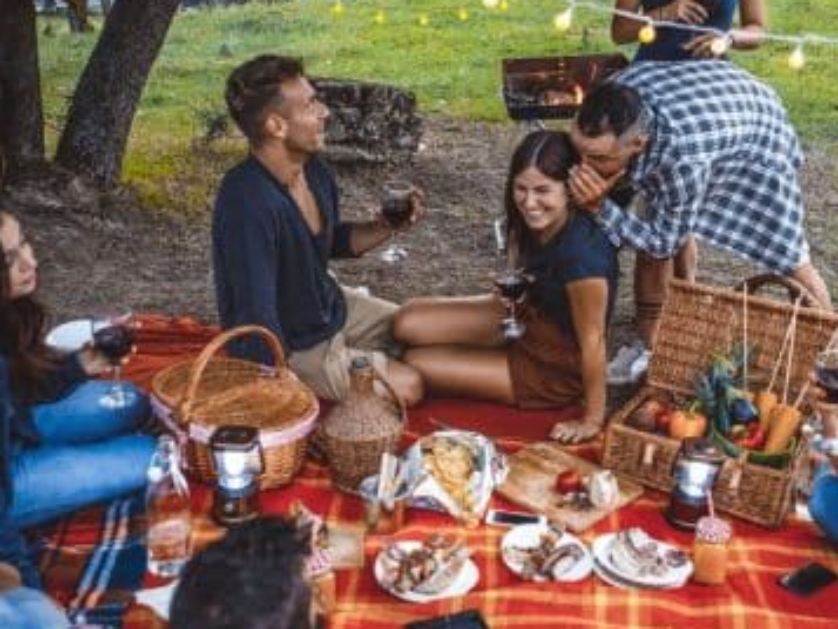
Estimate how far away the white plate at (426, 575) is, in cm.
329.5
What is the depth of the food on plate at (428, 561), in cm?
330.3
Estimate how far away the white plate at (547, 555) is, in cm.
346.7
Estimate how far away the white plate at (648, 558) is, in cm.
338.7
